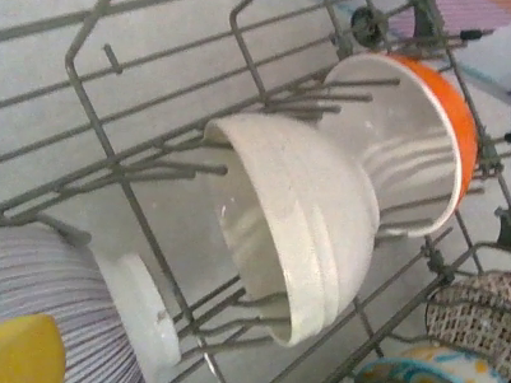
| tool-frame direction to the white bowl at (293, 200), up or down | Down. |
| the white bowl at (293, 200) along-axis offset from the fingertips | 4.1 in. |
